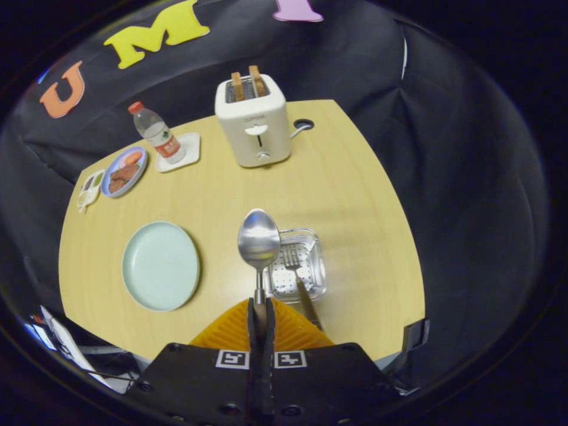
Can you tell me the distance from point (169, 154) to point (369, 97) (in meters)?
0.81

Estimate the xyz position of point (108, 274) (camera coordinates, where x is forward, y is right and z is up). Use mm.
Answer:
(295, -433, -177)

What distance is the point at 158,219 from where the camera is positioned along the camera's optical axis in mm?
359

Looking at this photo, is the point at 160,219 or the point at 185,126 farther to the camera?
the point at 185,126

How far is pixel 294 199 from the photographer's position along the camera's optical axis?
0.37 metres

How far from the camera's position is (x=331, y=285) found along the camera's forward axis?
0.933 ft

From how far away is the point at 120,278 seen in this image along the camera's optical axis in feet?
0.96

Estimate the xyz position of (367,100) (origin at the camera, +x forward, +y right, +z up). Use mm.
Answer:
(629, 384, 563)

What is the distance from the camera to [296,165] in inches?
16.07

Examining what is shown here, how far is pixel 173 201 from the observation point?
1.248 feet

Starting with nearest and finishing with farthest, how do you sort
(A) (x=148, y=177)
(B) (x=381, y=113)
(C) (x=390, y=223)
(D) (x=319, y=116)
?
(C) (x=390, y=223) → (A) (x=148, y=177) → (D) (x=319, y=116) → (B) (x=381, y=113)

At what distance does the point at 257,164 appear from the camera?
39.2 centimetres

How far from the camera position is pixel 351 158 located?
412mm

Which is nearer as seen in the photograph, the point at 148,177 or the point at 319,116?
the point at 148,177

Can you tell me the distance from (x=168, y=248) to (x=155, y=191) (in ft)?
0.61

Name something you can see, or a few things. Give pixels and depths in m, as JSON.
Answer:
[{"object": "pale wooden table", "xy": [354, 194], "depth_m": 0.368}, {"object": "polished steel spoon", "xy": [258, 239], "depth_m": 0.160}, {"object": "white square coaster", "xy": [188, 152], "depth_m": 0.443}]

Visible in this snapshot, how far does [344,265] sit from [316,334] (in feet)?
0.76

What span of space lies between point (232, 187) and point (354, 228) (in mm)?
261
